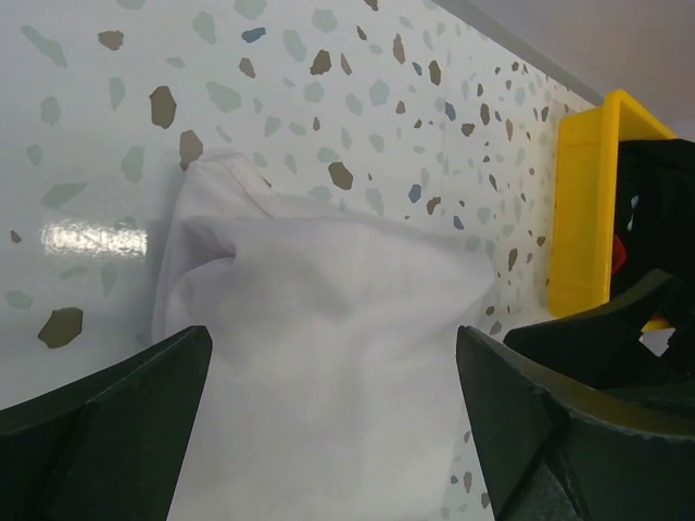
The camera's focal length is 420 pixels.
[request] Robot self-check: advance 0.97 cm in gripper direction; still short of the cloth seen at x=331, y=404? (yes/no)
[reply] yes
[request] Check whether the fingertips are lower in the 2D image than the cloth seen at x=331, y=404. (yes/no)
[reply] no
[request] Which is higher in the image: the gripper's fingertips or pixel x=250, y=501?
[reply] the gripper's fingertips
